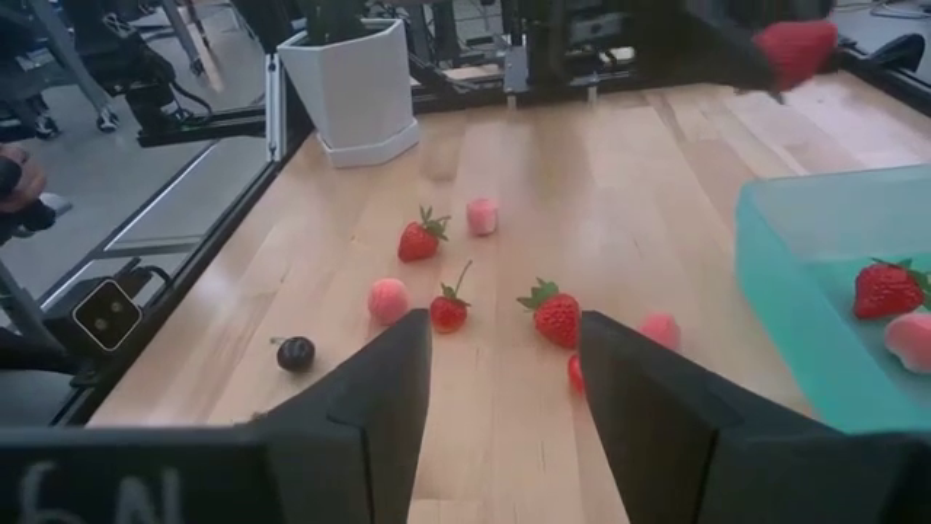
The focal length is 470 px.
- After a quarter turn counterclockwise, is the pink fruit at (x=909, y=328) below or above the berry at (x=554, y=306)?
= above
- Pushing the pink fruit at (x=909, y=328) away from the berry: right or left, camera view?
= right
